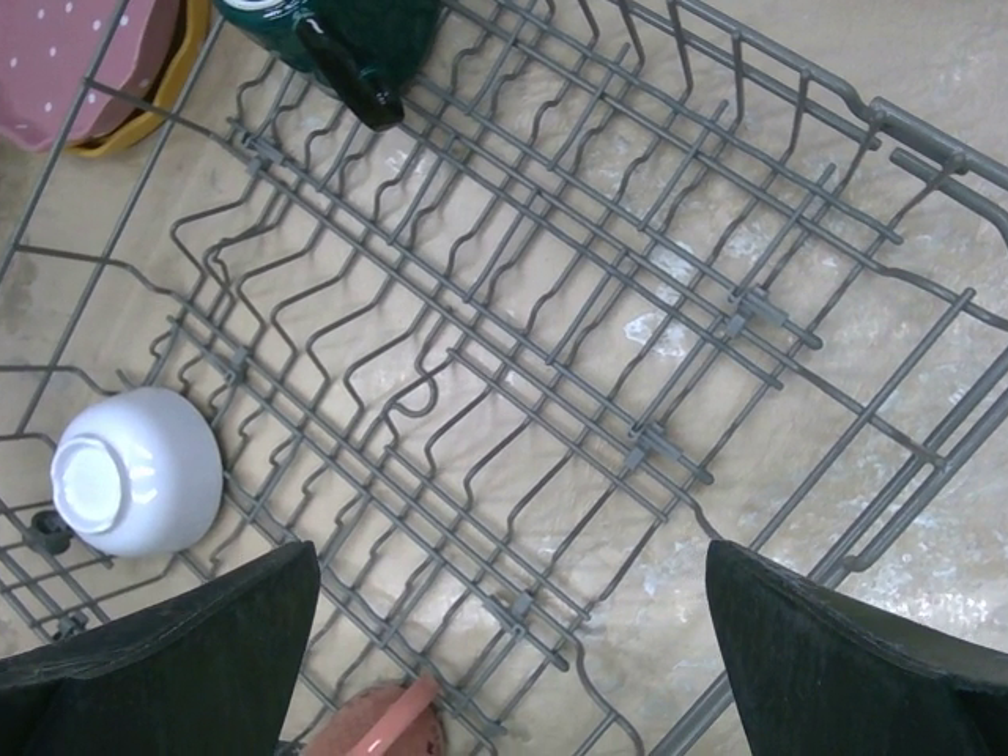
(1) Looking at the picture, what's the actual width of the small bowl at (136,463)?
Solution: Approximately 101 millimetres
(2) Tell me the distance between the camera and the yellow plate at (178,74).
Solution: Approximately 421 millimetres
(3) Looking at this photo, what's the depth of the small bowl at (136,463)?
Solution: Approximately 399 millimetres
